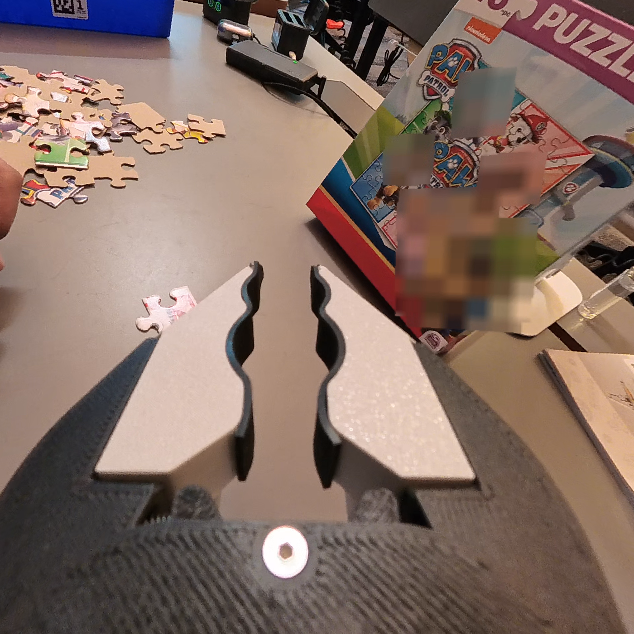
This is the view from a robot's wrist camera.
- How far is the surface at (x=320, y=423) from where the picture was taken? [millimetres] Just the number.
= 79
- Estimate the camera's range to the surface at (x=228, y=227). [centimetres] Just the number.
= 30.9
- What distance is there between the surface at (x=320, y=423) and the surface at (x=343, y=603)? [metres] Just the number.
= 0.034
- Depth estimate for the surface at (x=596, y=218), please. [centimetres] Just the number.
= 22.4
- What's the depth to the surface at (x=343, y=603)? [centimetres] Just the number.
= 4.7
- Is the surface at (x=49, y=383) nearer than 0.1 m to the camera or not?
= No
